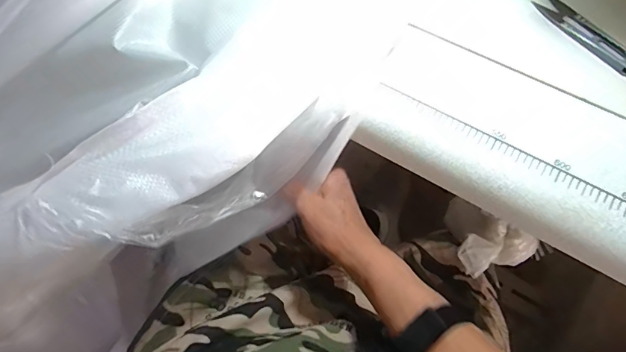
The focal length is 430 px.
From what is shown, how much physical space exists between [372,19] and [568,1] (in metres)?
0.18

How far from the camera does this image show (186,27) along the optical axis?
0.36 m

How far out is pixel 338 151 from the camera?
0.36 metres

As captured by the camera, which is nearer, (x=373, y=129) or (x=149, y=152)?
(x=149, y=152)

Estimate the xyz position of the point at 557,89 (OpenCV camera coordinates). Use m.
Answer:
(0.196, -0.070, 0.342)

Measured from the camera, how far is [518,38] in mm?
360

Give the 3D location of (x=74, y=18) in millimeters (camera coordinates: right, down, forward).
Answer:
(-190, -126, 340)

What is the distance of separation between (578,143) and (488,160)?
69mm

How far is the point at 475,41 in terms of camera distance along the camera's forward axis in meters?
0.36

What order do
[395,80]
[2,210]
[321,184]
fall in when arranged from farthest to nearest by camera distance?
[321,184], [395,80], [2,210]

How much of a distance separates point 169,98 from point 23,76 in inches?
6.57

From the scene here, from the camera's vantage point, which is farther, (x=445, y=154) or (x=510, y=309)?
(x=510, y=309)

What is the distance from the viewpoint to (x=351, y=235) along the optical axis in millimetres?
360

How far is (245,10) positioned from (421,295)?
0.27m

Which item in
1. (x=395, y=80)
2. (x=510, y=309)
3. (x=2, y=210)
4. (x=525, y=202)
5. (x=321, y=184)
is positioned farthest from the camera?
(x=510, y=309)

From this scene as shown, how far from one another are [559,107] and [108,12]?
0.37m

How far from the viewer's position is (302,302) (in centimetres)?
44.3

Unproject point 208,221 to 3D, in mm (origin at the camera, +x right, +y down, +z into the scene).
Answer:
(-71, 31, 291)

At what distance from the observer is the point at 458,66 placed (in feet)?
1.16

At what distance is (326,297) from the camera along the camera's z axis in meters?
0.46

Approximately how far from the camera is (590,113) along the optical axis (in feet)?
1.09

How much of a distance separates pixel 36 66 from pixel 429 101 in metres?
0.33
